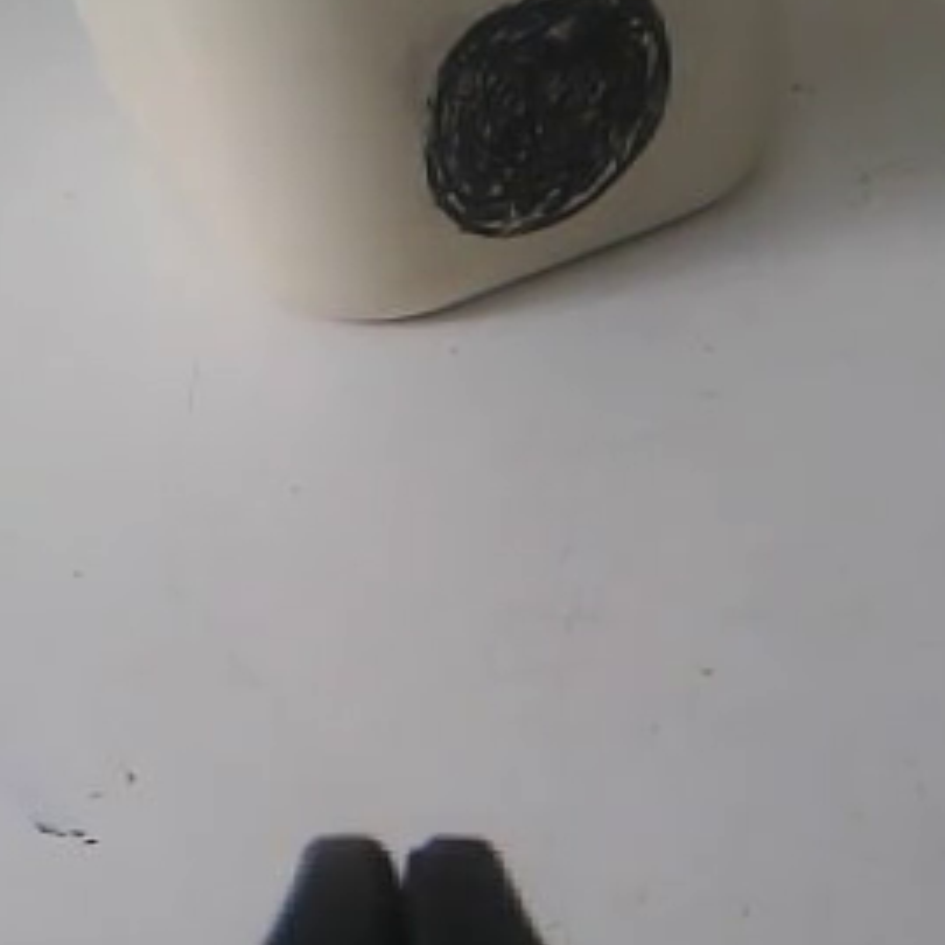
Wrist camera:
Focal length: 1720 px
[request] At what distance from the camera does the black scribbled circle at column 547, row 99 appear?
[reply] 42.0 cm
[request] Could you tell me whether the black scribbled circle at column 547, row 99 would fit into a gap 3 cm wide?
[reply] no
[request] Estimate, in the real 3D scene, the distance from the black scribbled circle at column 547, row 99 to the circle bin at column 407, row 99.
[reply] 3.7 cm
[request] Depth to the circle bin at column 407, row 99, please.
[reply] 40.6 cm
